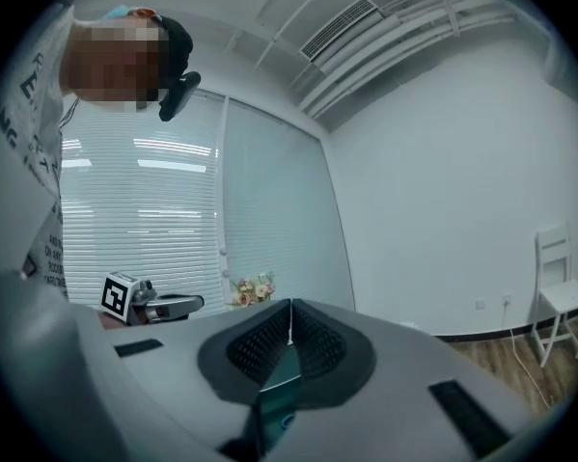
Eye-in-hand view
[INFO] pixel column 274, row 149 vs pixel column 363, row 253 farther: pixel column 363, row 253
[INFO] pixel column 192, row 280 distance from pixel column 320, row 144 (millimetres): 1779
[INFO] camera depth of pixel column 320, row 144 (millimetres): 1542
